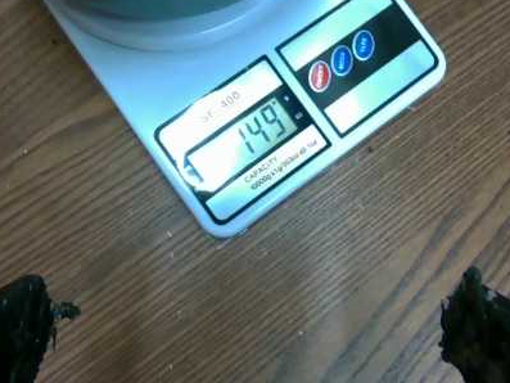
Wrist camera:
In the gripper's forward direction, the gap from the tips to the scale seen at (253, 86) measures 12.8 centimeters.
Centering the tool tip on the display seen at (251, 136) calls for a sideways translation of 0.2 centimeters to the left.
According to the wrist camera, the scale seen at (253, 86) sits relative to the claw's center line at 1.1 centimeters up.
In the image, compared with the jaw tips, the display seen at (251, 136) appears higher.
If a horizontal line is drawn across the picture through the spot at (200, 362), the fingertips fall above it.
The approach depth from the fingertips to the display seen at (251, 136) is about 11.5 centimeters.
